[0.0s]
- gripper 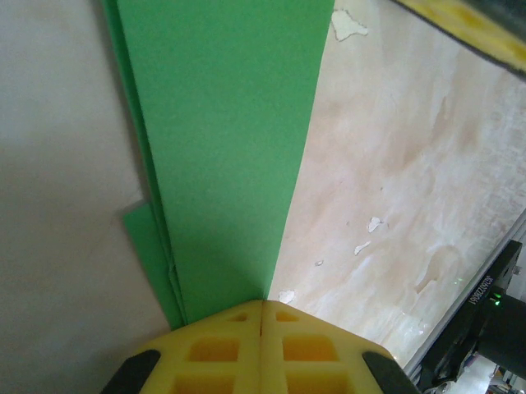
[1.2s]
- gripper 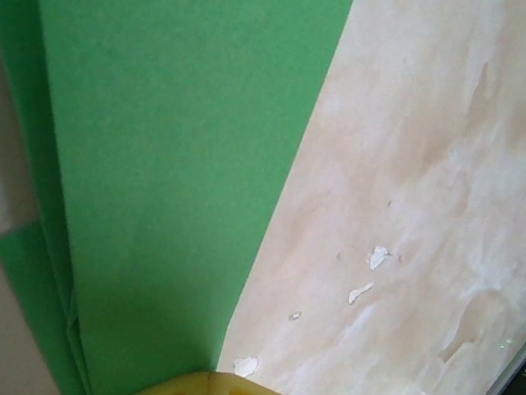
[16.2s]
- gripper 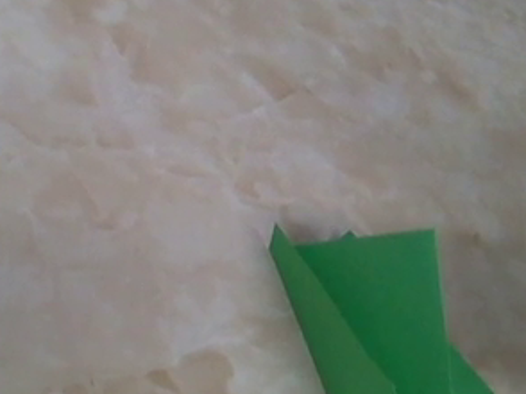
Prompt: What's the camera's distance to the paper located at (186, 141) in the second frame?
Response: Depth: 6.5 centimetres.

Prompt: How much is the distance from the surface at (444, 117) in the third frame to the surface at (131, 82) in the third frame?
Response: Roughly 23.2 centimetres.

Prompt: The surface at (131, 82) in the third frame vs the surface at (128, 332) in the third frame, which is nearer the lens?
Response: The surface at (128, 332) in the third frame is closer to the camera.

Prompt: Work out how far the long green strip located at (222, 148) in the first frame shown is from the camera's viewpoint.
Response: The camera is 6.5 centimetres from the long green strip located at (222, 148) in the first frame shown.

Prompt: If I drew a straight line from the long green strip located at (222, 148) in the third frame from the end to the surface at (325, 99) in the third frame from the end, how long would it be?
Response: Estimated: 3.6 centimetres.

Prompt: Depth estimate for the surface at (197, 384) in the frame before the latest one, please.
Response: Close to 8.2 centimetres.

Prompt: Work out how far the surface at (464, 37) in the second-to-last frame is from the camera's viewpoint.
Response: Roughly 12.7 centimetres from the viewpoint.

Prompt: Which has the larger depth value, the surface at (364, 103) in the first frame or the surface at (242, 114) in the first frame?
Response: The surface at (364, 103) in the first frame sits farther back.

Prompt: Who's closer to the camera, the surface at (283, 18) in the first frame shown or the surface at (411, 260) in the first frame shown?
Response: The surface at (283, 18) in the first frame shown is closest.

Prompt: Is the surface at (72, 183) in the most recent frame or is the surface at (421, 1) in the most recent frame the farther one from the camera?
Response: The surface at (421, 1) in the most recent frame is the more distant one.

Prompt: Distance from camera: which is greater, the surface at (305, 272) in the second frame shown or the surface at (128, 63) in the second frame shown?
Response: The surface at (305, 272) in the second frame shown is further away.

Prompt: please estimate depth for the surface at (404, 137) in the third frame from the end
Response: Approximately 11.9 centimetres.

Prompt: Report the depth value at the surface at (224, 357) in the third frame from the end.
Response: 7.3 centimetres, roughly.

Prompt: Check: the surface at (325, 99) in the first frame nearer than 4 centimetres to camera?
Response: No

